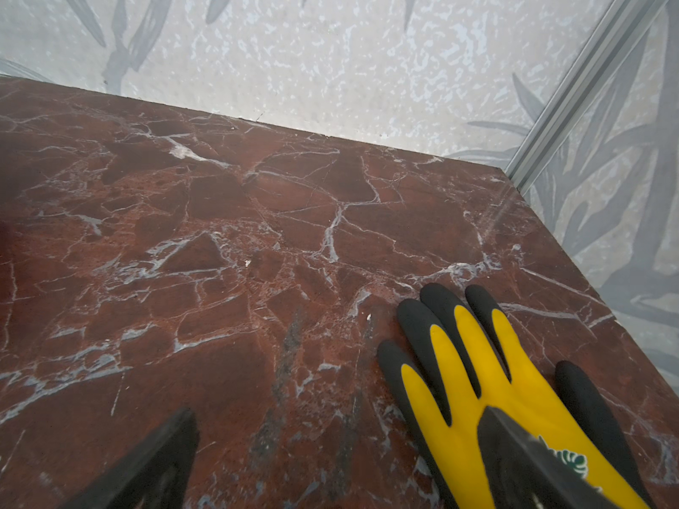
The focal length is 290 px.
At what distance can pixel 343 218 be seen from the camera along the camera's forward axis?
0.948 feet

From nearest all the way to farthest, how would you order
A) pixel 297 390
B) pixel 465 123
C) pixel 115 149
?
pixel 297 390, pixel 115 149, pixel 465 123

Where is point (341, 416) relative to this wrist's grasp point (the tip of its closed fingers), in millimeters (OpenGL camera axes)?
(4, -37, -72)

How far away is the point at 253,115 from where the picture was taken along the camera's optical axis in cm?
41.3

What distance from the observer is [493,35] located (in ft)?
1.192

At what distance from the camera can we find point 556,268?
308 millimetres

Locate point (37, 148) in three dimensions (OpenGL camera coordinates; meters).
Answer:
(-0.283, 0.093, -0.264)

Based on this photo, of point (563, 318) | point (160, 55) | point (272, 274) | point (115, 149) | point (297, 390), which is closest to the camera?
point (297, 390)

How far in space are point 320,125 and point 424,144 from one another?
0.538ft

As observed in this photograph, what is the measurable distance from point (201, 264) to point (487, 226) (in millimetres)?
302

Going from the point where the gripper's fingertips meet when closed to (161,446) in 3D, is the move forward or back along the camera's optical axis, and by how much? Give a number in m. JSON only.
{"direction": "back", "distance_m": 0.020}

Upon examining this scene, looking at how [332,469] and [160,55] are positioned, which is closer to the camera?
[332,469]

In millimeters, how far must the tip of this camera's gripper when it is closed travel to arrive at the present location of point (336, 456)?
77

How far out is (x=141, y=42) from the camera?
0.353 m

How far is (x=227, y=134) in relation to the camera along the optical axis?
0.350m

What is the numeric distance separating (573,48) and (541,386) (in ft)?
1.387

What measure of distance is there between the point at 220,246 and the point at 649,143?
453 millimetres

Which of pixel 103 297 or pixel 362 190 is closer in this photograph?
pixel 103 297

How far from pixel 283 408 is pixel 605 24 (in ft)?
1.706

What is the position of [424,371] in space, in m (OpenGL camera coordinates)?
(0.056, -0.073, -0.190)

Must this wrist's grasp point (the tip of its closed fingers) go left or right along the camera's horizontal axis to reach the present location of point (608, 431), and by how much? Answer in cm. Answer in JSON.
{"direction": "right", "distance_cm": 15.8}

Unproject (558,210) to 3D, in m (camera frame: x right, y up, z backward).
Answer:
(0.313, 0.059, -0.415)

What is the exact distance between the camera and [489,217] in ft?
1.143

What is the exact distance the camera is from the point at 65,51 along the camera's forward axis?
0.355 metres

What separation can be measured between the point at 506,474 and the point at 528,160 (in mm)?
479

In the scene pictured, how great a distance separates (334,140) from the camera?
1.305 feet

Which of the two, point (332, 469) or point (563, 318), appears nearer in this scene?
point (332, 469)
